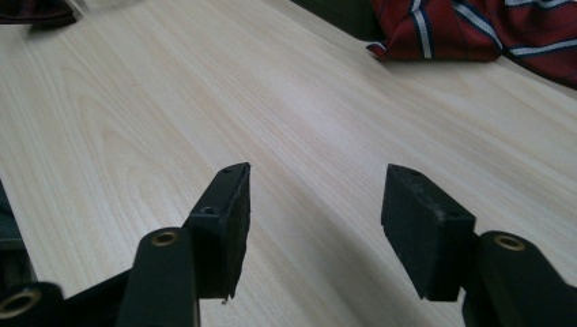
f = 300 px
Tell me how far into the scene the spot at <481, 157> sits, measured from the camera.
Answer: About 5.8 in
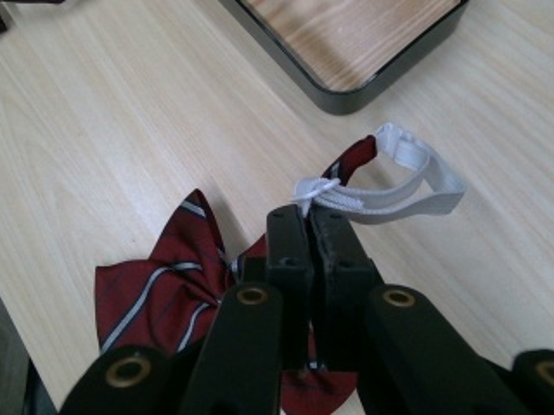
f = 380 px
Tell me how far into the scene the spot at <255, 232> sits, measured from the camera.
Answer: About 8.4 in
